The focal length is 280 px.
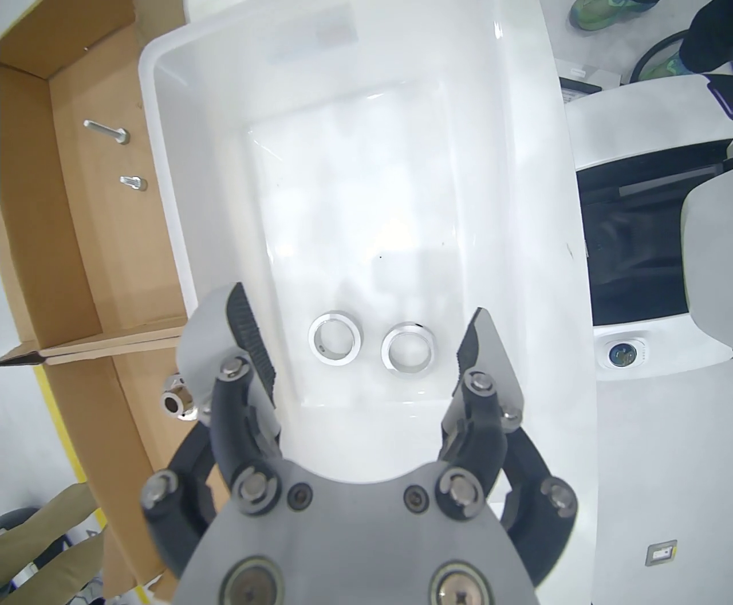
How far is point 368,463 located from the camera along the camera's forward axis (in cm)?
27.3

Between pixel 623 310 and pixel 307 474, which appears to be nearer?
pixel 307 474

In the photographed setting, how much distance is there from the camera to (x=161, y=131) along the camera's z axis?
155 millimetres

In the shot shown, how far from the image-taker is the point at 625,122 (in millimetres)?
451

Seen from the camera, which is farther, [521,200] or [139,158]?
[139,158]

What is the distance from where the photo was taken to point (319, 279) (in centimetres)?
24.9

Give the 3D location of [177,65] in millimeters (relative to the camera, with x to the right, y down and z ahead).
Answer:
(-109, -146, 153)

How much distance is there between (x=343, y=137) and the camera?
0.225m

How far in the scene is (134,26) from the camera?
23.9 centimetres

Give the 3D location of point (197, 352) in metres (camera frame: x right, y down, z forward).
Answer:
(-0.052, 0.015, 0.088)

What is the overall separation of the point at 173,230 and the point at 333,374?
174 mm

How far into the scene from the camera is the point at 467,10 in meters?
0.148

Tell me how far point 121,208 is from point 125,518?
14.37 inches

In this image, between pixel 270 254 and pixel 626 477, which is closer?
pixel 270 254

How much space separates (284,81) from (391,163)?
0.100 meters

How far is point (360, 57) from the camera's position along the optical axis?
7.15 inches

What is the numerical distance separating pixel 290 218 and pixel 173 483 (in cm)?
21.7
